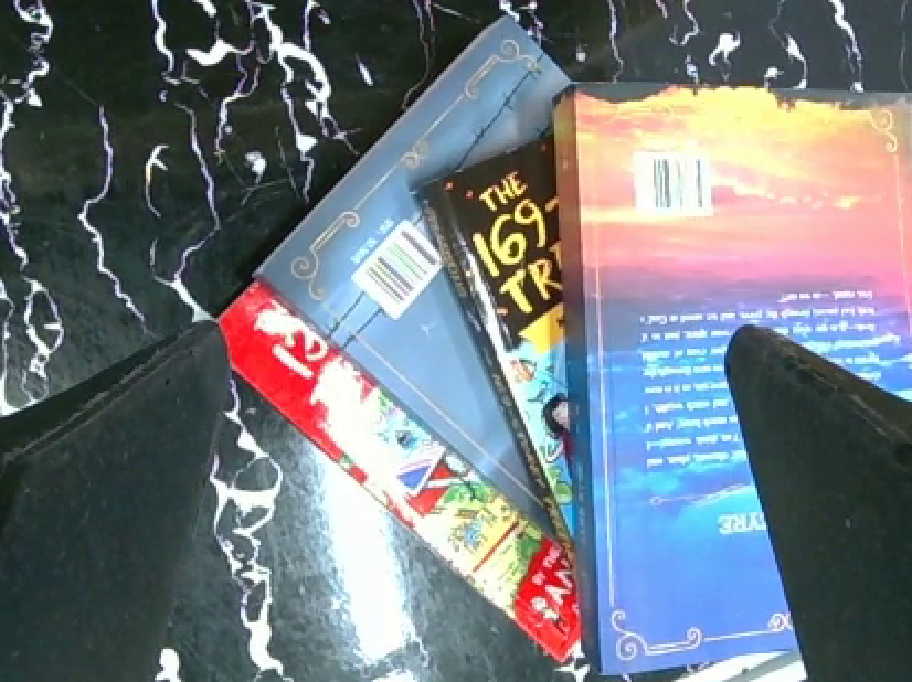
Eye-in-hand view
<question>Which side of the image would the dark blue book at pixel (x=363, y=272) move toward on its way to the cover at pixel (x=725, y=208), the left or the right?</question>
<answer>right</answer>
<question>With a forward move of 10 inches, do the fingertips end up beyond where they'd be level with the cover at pixel (x=725, y=208)?</question>
<answer>yep</answer>
